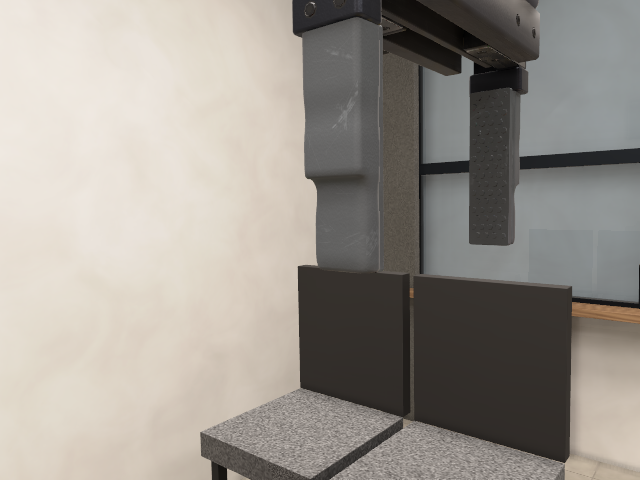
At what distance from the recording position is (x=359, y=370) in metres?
1.797

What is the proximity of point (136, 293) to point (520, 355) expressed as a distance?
1.495 meters

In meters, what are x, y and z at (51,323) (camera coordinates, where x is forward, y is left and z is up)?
(1.851, 0.978, -0.304)

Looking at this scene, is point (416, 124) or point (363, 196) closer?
point (363, 196)

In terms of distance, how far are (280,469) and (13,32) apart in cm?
166.2

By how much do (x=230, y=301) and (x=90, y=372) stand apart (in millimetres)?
731

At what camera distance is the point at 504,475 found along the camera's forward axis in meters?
1.324

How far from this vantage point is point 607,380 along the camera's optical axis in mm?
2658

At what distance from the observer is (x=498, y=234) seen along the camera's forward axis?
0.247 meters

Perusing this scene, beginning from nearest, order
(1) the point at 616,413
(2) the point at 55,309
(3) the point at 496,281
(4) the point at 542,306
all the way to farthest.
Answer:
(4) the point at 542,306
(3) the point at 496,281
(2) the point at 55,309
(1) the point at 616,413

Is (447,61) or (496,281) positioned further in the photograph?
(496,281)

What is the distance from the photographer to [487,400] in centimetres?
150.5

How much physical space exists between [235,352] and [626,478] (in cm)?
205.3

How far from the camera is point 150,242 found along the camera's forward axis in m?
2.155

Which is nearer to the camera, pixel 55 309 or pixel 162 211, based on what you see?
pixel 55 309

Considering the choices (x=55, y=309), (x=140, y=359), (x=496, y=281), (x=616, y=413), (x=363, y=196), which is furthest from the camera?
(x=616, y=413)

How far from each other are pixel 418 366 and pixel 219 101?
1541 mm

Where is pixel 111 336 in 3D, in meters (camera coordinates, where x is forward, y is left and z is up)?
(2.031, 0.834, -0.386)

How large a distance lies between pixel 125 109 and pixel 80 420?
4.033ft

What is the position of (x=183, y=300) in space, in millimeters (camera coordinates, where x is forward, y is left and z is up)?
(2293, 616, -273)

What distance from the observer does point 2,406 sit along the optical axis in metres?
1.734

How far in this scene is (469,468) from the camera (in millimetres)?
1362

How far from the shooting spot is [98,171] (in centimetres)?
197.0
